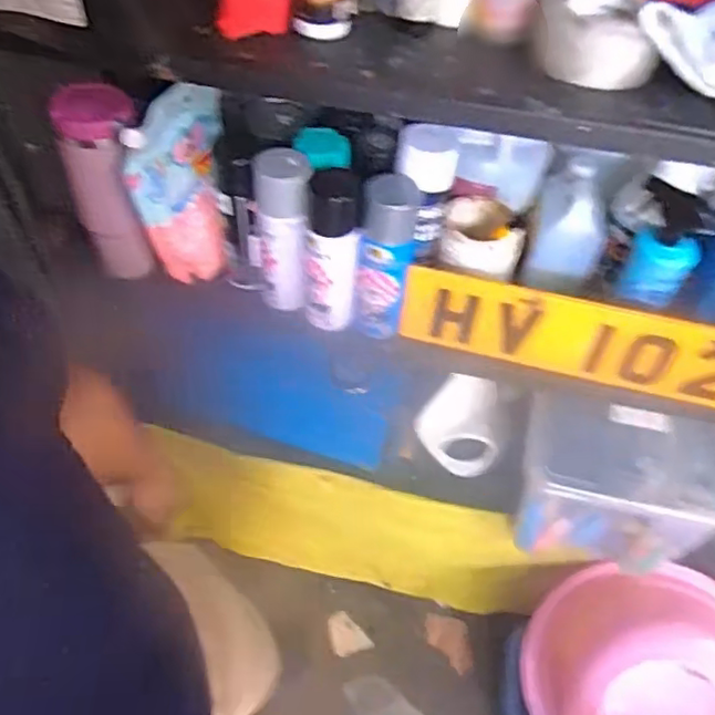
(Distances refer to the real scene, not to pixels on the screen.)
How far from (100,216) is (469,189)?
46.1 cm

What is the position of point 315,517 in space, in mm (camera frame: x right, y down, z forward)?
(-76, 294, 1217)

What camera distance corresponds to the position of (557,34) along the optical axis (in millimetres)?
586

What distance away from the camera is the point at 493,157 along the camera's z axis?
810 mm

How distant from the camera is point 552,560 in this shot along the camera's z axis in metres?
1.202

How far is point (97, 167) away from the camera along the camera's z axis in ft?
2.467

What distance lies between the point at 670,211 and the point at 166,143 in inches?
22.41

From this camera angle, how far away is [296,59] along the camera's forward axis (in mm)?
602

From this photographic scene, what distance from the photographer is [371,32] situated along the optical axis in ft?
2.082

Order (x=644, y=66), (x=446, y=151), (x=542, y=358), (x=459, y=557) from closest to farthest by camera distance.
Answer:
(x=644, y=66), (x=446, y=151), (x=542, y=358), (x=459, y=557)

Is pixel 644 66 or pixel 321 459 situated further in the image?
pixel 321 459

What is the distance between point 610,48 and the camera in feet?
1.848

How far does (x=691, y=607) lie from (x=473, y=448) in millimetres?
420

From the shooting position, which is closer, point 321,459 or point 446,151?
point 446,151

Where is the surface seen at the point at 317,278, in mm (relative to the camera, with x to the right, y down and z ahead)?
(-49, -95, 797)

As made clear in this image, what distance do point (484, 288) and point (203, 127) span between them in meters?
0.393

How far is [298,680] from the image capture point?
4.628 ft

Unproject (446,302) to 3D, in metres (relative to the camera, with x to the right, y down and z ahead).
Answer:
(0.109, -0.067, 0.808)

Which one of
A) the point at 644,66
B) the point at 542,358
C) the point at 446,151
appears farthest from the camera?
the point at 542,358

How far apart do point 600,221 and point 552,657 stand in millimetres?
752

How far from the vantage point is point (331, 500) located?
1.176 m

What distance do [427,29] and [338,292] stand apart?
30.4 centimetres

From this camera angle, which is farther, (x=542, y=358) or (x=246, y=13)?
(x=542, y=358)
